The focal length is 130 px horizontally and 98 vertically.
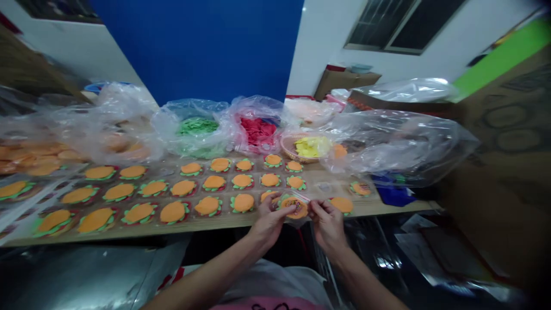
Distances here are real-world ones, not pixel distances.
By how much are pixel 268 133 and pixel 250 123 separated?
0.072 meters

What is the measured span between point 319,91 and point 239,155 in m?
0.741

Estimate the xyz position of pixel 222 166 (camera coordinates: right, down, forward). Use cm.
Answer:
(-12.8, 4.2, 36.9)

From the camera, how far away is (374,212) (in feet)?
1.042

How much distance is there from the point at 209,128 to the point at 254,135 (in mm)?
142

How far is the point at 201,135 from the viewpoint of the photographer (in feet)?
1.220

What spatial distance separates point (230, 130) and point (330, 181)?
1.148 feet

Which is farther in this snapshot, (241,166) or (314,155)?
(314,155)

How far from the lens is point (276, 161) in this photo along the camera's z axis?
14.78 inches

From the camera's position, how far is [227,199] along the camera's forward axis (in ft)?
1.080

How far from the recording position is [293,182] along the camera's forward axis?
1.178 ft

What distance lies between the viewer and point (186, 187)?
33.5cm

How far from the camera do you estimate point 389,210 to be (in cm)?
32.3

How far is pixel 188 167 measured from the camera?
0.354 metres

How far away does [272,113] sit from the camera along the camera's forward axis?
42.1 cm

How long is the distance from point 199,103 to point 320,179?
457mm

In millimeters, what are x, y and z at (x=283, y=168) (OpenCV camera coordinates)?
(41, 54, 389)

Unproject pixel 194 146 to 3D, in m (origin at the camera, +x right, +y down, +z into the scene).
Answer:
(-0.200, -0.030, 0.363)

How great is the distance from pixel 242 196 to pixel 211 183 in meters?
0.090
